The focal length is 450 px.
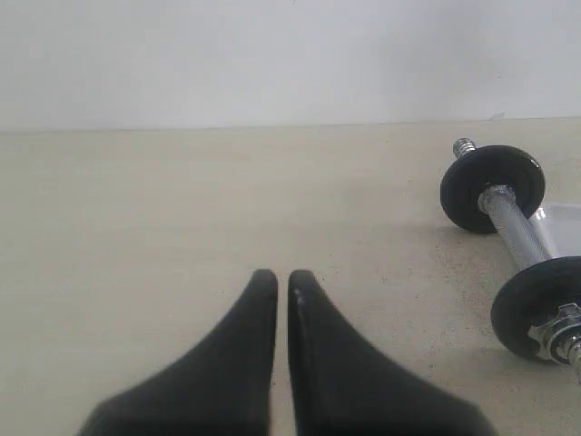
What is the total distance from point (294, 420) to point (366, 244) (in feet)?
0.618

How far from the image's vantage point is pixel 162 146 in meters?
0.631

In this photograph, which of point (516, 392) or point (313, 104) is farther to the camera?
point (313, 104)

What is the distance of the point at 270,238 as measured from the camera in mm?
449

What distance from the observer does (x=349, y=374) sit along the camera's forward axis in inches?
2.65

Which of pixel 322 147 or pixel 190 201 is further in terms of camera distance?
pixel 322 147

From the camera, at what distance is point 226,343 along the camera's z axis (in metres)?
0.077

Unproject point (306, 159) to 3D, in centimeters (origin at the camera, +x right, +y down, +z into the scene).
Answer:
(2.4, -5.1, 59.3)

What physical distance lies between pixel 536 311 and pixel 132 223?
375mm

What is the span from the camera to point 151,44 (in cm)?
59.3

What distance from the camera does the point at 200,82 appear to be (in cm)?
62.7

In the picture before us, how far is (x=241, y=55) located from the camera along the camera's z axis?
604 mm

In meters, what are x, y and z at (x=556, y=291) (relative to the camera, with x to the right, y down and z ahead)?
(0.163, 0.057, 0.274)

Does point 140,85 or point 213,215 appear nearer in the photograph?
point 213,215

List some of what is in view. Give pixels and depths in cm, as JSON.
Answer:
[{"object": "bar", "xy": [513, 222], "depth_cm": 36.7}]

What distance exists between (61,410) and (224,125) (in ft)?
1.471

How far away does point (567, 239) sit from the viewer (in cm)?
44.0

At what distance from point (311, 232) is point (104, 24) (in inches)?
15.16
